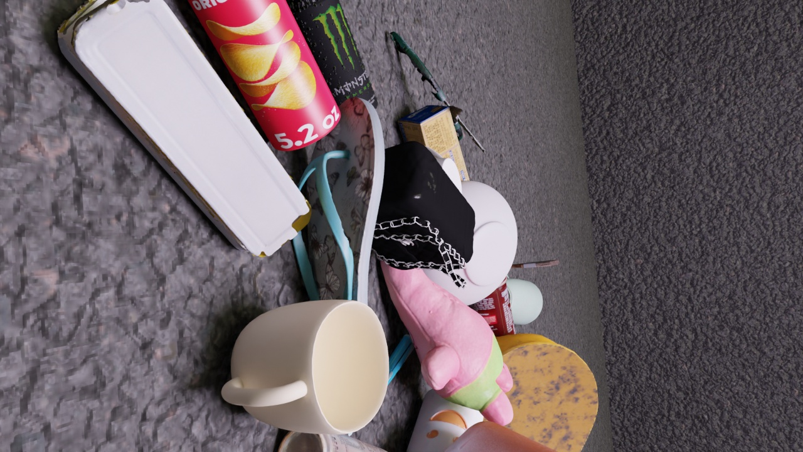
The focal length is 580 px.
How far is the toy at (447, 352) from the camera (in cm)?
68.9
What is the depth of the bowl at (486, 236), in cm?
77.5
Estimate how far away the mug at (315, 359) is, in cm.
43.4
